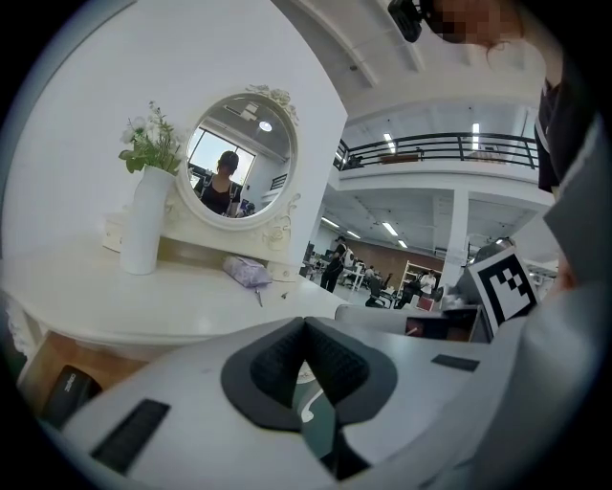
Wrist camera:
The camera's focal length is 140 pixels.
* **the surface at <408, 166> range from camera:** 202.7 centimeters
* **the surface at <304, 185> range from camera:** 73.2 centimeters
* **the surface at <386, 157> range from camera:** 270.9 centimeters
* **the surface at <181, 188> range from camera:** 38.8 centimeters
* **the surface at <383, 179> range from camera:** 240.7 centimeters
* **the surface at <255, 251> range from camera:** 61.8 centimeters
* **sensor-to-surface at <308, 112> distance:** 64.2 centimeters
